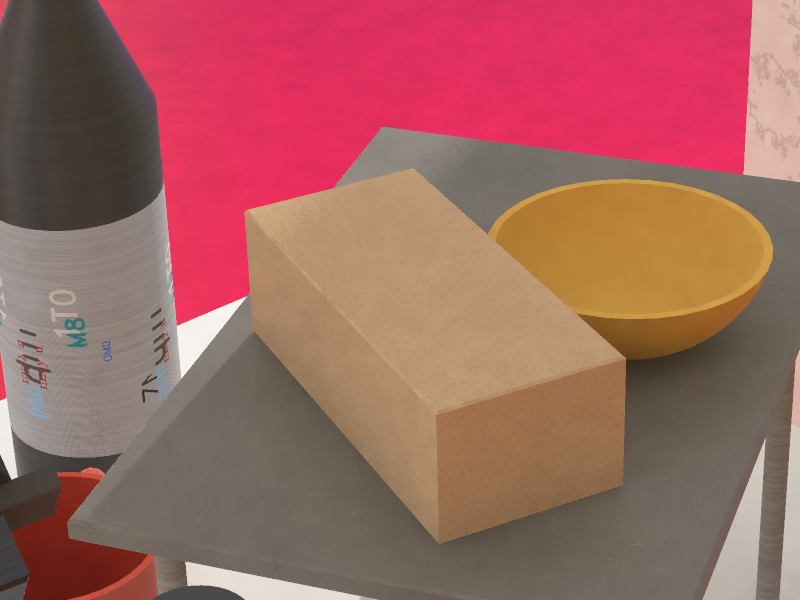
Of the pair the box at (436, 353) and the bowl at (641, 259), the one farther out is the bowl.
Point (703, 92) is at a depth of 353 cm.
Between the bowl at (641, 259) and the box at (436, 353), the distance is 15 cm.
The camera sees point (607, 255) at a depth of 83 cm.
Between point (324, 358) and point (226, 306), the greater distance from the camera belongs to point (226, 306).
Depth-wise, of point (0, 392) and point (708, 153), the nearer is point (0, 392).
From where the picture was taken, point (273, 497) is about 72 cm away.
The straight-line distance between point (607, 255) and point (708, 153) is 257 cm.
